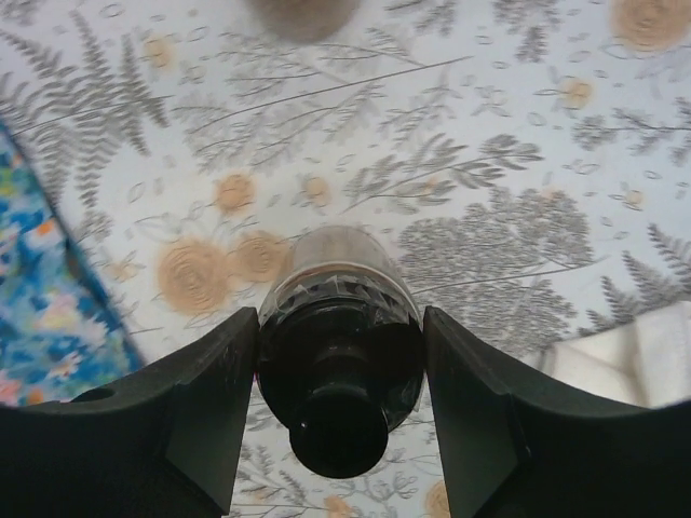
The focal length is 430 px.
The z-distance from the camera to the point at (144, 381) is 3.2 inches.
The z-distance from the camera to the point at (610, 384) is 9.1 inches.
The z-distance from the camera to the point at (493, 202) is 9.1 inches.
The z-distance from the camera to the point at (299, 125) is 8.9 inches.
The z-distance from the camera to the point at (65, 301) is 9.0 inches.
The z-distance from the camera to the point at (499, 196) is 9.1 inches.
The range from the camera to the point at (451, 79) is 8.6 inches.
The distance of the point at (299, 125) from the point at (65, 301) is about 6.3 inches.
